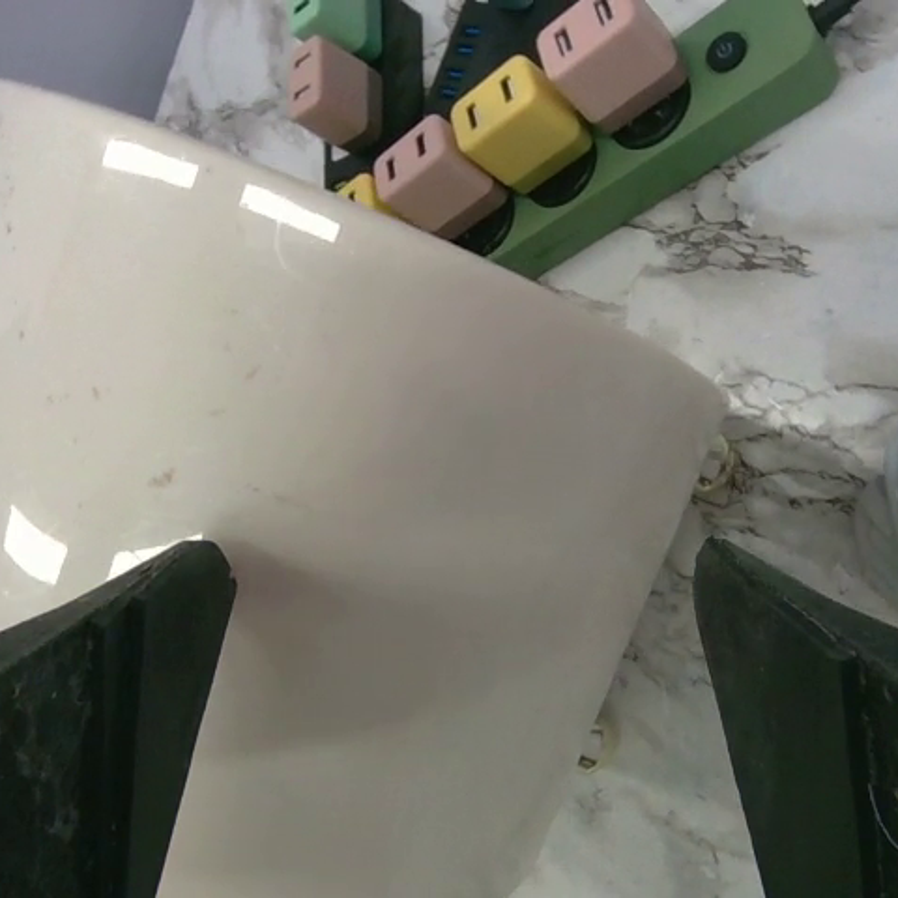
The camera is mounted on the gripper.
(1) From the camera's view, compared with the yellow plug at <507, 122>, is the green power strip at <661, 113> right or left? Return JSON.
Solution: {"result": "right"}
(2) Does the yellow plug at <507, 122> measure over 90 mm across? Return JSON.
Solution: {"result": false}
